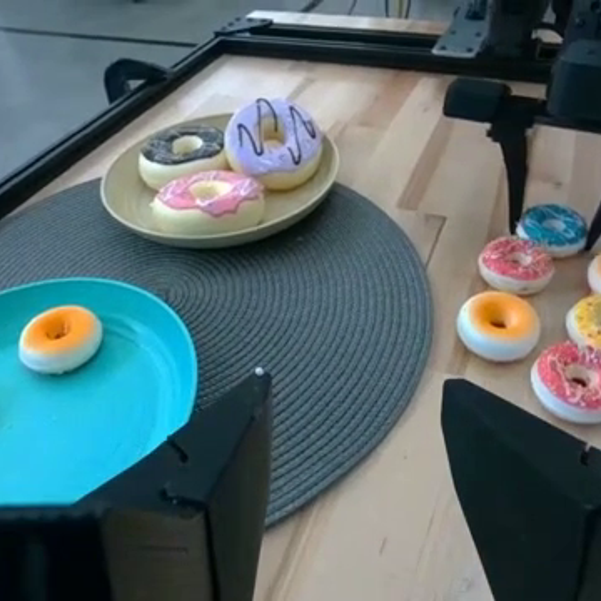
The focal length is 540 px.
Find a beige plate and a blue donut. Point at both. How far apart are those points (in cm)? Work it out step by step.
Beige plate: at (127, 192), depth ≈ 45.4 cm
Blue donut: at (553, 226), depth ≈ 38.0 cm
Gap across the image ≈ 32.8 cm
Depth gap = 45.4 - 38.0 = 7.4 cm
Distance = √(gap across the image² + depth gap²) = √(32.8² + 7.4²) = 33.6 cm
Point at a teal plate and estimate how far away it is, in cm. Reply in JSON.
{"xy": [55, 433], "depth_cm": 29.8}
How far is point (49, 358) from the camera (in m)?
0.315
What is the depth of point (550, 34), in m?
0.631
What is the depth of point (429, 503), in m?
0.261
